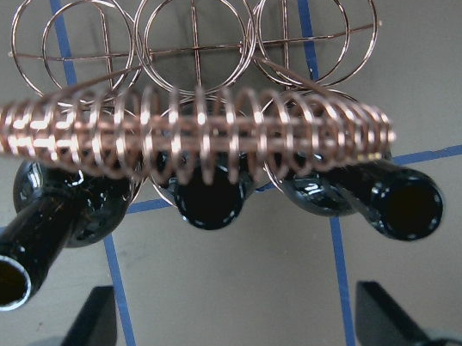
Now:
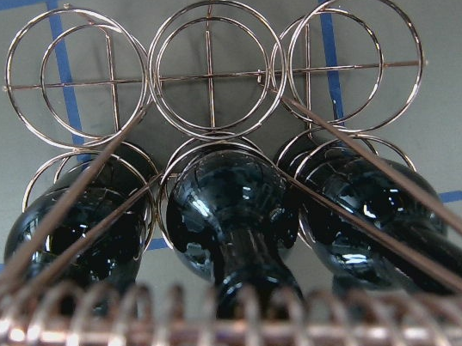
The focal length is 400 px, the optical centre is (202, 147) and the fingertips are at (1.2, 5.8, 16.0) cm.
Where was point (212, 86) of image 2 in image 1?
[199, 57]
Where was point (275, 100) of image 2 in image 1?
[247, 59]
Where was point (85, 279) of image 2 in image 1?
[83, 204]
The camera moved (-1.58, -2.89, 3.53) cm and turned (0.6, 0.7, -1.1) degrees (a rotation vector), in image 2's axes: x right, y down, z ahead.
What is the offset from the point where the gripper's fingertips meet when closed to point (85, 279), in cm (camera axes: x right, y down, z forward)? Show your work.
In image 1: (83, 204)
Lens distortion: small
Corrected for the turn = (83, 204) rotated by (-0.6, -0.7, 1.1) degrees = (76, 206)
Disparity in y = 206 − 279 = -73 px
Pixels from centre = 206 − 147 = 59 px
Depth = (focal length × move down − pixels from centre × move ahead) ÷ disparity = (400 × (-2.89) − 59 × 3.53) ÷ (-73) = (-1156 − 208.27) ÷ (-73) = -1364.27 ÷ (-73) = 18.7 cm
Right of the camera = (x − centre x) × depth ÷ focal length = (85 − 202) × 18.7 ÷ 400 = -5.5 cm
Down from the camera = (y − centre y) × depth ÷ focal length = (279 − 147) × 18.7 ÷ 400 = 6.2 cm
From the fingertips = (right, down, depth) − fingertips = (-5.5, 6.2, 18.7) − (1.2, 5.8, 16.0) = (-6.7, 0.4, 2.7) cm
Between the fingers? no
